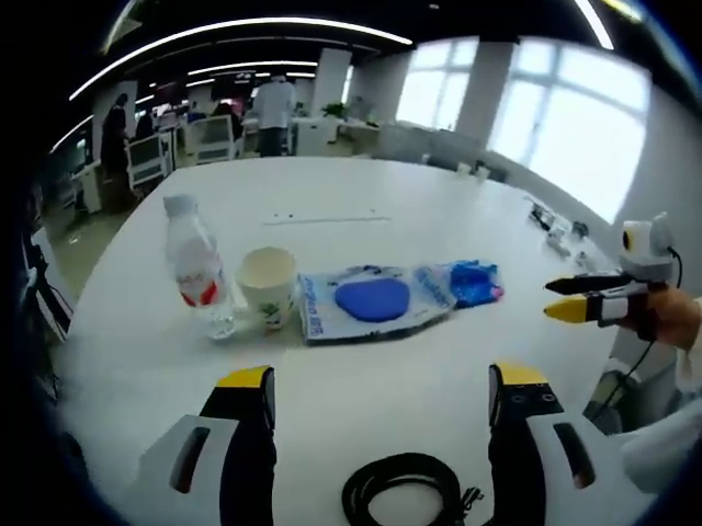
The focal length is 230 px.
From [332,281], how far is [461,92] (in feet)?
11.62

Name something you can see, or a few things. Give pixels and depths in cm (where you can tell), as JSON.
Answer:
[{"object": "blue disc", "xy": [371, 299], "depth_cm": 31.5}, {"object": "black cable coil", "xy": [400, 489]}, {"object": "paper cup", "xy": [268, 285], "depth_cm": 22.1}, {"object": "water bottle", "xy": [195, 266]}]

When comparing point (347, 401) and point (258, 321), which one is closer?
point (347, 401)

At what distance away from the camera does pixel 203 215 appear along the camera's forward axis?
0.42m

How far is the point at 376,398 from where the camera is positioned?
219 millimetres

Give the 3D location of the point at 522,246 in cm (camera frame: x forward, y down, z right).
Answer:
(60.7, -7.4, 45.7)

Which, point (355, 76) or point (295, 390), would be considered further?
point (355, 76)

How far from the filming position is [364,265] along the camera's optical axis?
1.224ft

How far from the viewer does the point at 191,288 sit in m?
0.17

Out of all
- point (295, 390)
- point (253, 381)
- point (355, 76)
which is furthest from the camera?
point (355, 76)

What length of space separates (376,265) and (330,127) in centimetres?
301.3

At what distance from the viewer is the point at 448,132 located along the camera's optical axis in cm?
198.9

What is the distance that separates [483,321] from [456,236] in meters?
0.27

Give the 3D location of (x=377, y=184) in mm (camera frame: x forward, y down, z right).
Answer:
(733, -282, 14)

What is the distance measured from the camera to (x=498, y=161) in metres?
2.21

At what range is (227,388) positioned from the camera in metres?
0.07

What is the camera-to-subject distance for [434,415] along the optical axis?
0.21 meters

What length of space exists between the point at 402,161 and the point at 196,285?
221.3cm
